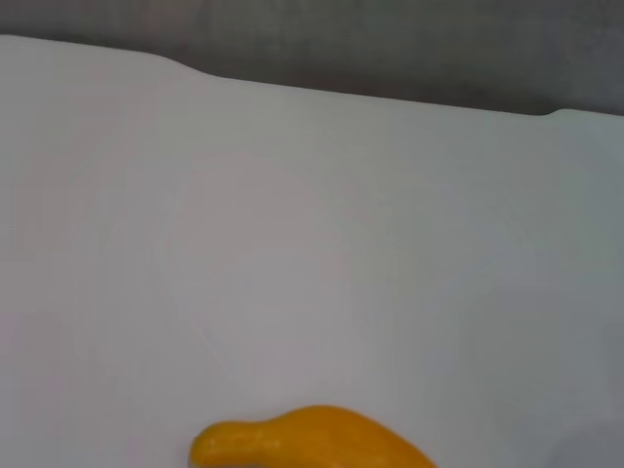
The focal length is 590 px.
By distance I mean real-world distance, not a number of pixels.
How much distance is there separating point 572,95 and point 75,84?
48.1 cm

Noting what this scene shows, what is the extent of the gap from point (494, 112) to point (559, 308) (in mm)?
260

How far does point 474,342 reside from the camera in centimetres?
32.5

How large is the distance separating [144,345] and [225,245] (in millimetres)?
84

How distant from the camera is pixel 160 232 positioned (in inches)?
13.22

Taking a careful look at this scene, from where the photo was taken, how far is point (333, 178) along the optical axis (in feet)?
1.370

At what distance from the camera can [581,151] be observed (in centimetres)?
54.6

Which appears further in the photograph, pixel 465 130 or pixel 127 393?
pixel 465 130

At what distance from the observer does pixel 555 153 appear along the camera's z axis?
53.0cm

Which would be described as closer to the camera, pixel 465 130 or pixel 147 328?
pixel 147 328

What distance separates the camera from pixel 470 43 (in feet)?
1.813

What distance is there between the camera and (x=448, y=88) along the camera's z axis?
1.906ft

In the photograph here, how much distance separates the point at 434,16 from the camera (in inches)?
20.72

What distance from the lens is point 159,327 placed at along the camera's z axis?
286mm

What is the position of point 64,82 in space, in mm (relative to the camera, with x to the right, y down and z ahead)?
(-170, -109, 424)

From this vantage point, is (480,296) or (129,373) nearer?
(129,373)

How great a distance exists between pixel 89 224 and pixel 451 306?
20.9 centimetres

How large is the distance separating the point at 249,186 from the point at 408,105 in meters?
0.210

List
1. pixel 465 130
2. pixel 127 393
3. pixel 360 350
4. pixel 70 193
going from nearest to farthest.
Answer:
pixel 127 393
pixel 360 350
pixel 70 193
pixel 465 130

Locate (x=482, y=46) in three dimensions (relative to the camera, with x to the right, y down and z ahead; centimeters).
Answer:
(16.4, -17.7, 55.7)

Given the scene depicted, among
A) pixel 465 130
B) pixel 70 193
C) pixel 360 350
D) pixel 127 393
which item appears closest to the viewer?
pixel 127 393

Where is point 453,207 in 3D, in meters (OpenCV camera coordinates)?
(0.106, -0.021, 0.426)

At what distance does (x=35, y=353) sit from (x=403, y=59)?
0.415m
